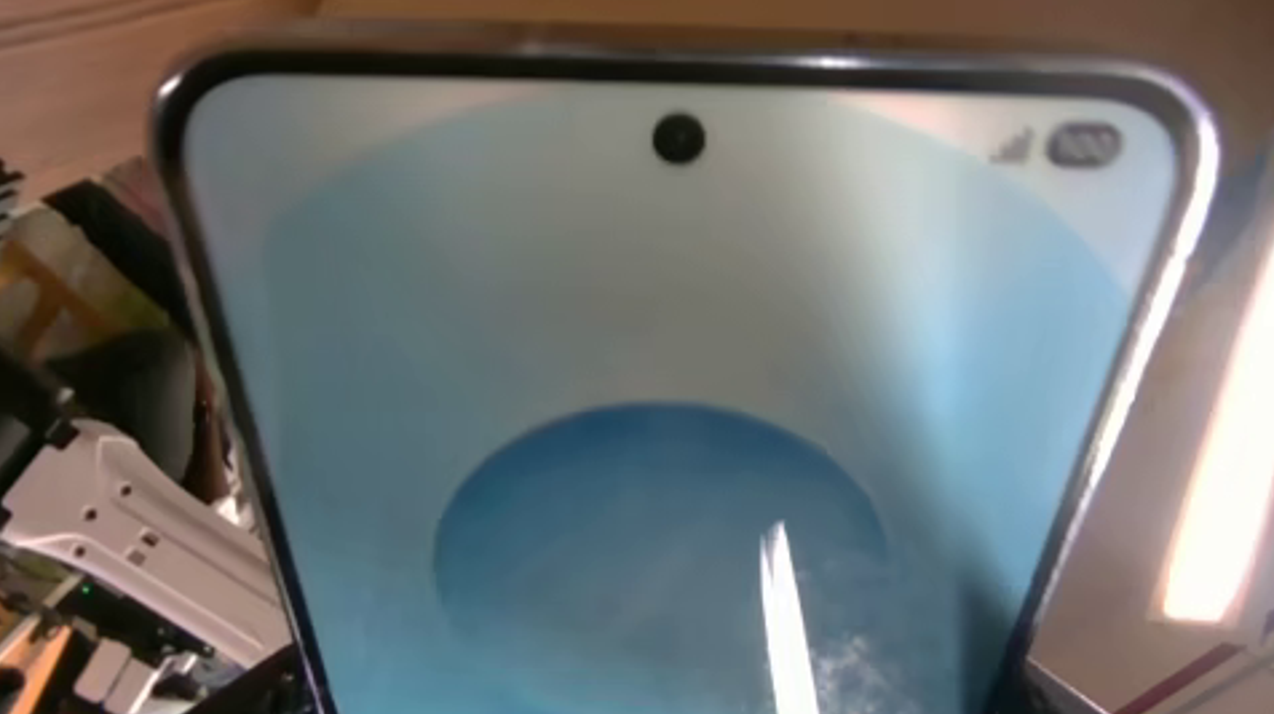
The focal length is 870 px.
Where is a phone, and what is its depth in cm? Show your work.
Location: (683, 308)
Opposite edges: (242, 445), (1109, 445)
Apparent size = 1109 - 242 = 867 px
Physical size: about 7.4 cm
Distance from the camera = focal length * physical size / apparent size = 870 * 7.4 / 867 = 7.4 cm
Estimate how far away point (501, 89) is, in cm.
6.0
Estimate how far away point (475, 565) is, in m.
0.08
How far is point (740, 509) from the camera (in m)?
0.08
